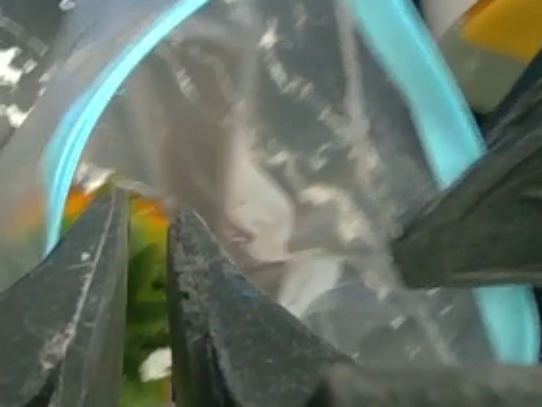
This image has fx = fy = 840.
Estimate the camera's range to pixel (504,12). In cm, please. No need to be exact. 46 centimeters
Estimate the camera's range to pixel (523,35). In cm, please. No need to be exact. 48 centimeters
Pixel (500,116) or pixel (95,259), which one's closer? pixel (95,259)
distance from camera to pixel (18,346)? In cm, please. No need to be exact. 8 centimeters
Depth of pixel (461,16) from the viewer? In cm, please. No need to be exact. 47 centimeters
Depth estimate for pixel (382,313), please. In cm, please. No need to be exact. 24 centimeters
